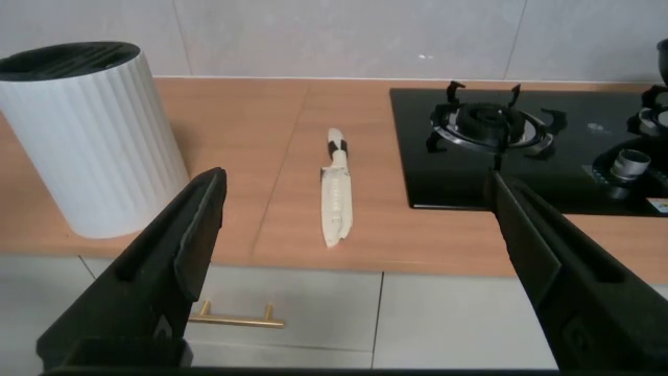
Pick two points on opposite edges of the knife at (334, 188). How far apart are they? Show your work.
Actual size ≈ 4.3 cm
Endpoints: (320, 188), (351, 188)
Size in pixels = 351 - 320 = 31 px
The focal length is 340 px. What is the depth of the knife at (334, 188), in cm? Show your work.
Distance from the camera = focal length × actual size / size in pixels = 340 × 4.3 / 31 = 47.2 cm
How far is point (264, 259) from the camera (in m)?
0.416
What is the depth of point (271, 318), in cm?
52.9
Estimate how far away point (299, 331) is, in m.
0.581
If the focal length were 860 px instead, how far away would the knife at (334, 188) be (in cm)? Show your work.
Distance from the camera = focal length × actual size / size in pixels = 860 × 4.3 / 31 = 119.3 cm
